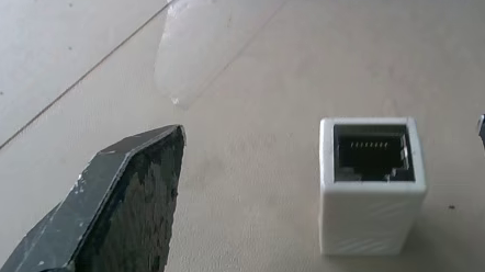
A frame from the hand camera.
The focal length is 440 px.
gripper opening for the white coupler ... 0.020 metres.
